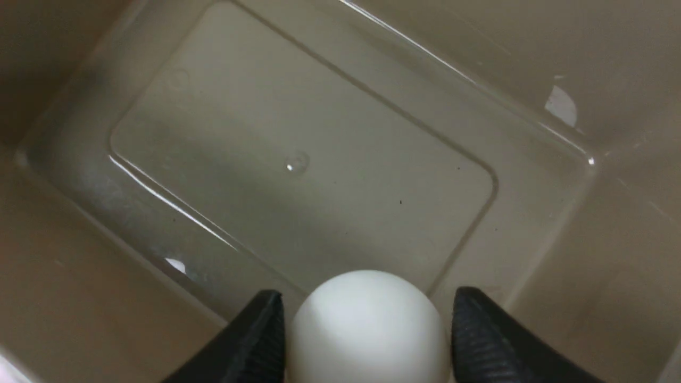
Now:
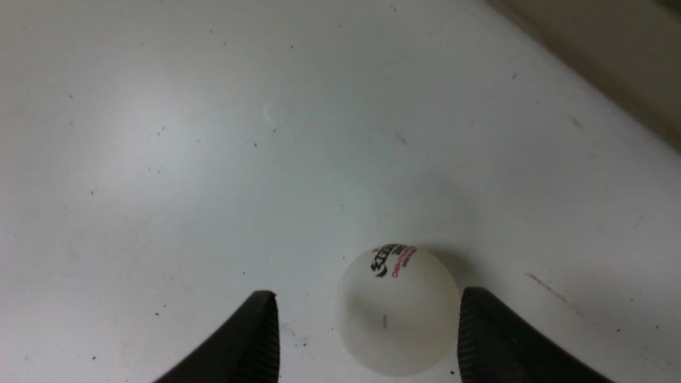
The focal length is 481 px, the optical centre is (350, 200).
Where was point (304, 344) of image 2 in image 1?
out of view
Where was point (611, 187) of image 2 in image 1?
out of view
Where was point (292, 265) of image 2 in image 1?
out of view
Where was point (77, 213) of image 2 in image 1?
out of view
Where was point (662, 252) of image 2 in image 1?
out of view
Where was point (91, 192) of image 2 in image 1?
out of view
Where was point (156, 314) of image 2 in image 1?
out of view
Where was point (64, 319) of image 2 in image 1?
out of view
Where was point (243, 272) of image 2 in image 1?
out of view
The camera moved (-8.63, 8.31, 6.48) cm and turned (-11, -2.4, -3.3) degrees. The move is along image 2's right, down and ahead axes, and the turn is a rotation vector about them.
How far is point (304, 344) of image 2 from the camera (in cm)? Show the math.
In image 1: out of view, so can't triangulate
Depth ≈ 17.8 cm
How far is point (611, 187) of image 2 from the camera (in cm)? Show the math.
In image 1: out of view, so can't triangulate
Depth ≈ 16.7 cm
